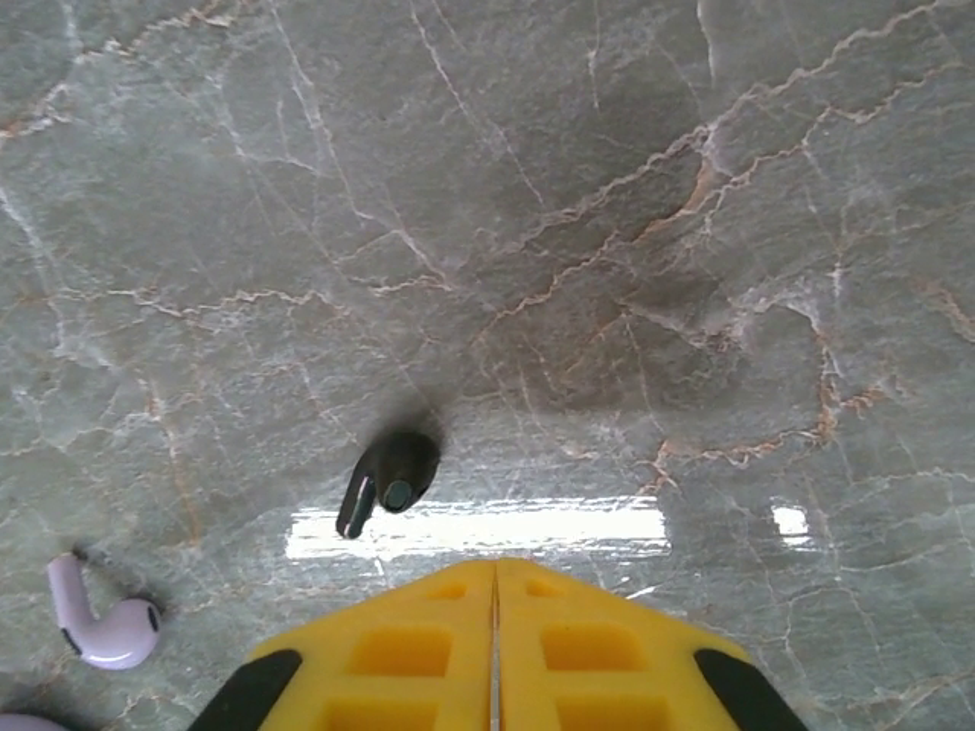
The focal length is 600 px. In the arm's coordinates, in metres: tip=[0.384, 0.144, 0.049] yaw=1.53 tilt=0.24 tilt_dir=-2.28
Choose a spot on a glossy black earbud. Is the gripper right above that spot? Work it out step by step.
Glossy black earbud: at (393, 472)
Going straight down, the gripper lands at: (524, 487)
Gap right in the picture ≈ -0.024 m
Gap up in the picture ≈ 0.006 m
Picture right, in the arm's axes = (cos(yaw), sin(yaw)) = (cos(1.53), sin(1.53)) = (0.041, 0.999)
Picture up, in the arm's axes = (-sin(yaw), cos(yaw)) = (-0.999, 0.041)
Move = gap right × picture right + gap up × picture up = -0.024 × (0.041, 0.999) + 0.006 × (-0.999, 0.041) = (-0.007, -0.024) m
New position = tip + move = (0.384, 0.144) + (-0.007, -0.024) = (0.377, 0.120) m
Distance to move = √((-0.007)² + (-0.024)²) = 0.025 m
Lined up (within 0.02 m)? 0.025 ≥ 0.02, so no
